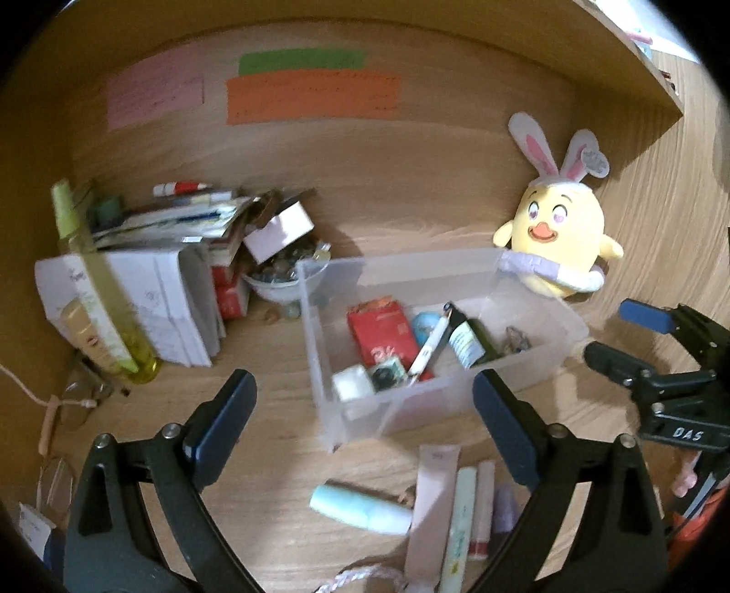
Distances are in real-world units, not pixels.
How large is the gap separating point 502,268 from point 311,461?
310mm

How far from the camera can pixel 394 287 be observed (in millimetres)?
313

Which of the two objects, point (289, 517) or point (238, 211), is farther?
point (238, 211)

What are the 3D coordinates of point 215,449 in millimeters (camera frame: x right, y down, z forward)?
(-45, 47, 66)

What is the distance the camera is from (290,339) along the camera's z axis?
0.293m

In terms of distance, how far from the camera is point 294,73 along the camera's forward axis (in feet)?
0.781

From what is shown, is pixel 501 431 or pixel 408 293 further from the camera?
pixel 408 293

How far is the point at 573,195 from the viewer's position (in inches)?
11.17

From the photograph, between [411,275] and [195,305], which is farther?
[411,275]

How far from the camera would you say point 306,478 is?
6.97 inches

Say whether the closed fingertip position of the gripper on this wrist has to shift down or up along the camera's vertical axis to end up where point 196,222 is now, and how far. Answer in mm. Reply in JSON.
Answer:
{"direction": "up", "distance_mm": 99}

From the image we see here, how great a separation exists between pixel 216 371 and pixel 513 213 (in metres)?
0.487

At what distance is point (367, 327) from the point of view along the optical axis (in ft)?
0.892

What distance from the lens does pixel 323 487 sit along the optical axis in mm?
164

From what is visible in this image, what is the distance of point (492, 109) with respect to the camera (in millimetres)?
301

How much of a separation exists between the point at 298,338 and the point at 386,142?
26.0cm

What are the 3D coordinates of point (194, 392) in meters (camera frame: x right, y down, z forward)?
(-0.166, 0.096, 0.226)

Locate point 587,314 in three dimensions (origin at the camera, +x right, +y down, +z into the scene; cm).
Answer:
(35.3, 3.1, 34.0)

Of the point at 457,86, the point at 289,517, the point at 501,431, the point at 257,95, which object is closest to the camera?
the point at 501,431

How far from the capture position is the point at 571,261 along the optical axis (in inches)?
11.49

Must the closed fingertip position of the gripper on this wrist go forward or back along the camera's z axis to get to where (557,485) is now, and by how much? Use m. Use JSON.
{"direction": "back", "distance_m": 0.088}

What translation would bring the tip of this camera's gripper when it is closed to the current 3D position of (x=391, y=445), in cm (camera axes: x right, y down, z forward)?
(2.2, 8.8, 7.4)

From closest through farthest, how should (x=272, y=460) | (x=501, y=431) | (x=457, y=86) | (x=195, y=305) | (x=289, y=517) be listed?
(x=501, y=431)
(x=289, y=517)
(x=272, y=460)
(x=195, y=305)
(x=457, y=86)

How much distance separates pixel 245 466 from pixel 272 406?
2.47 inches

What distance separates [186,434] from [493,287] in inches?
14.65

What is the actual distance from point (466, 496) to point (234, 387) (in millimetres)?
180

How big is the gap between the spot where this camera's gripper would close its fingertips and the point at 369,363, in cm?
13.0
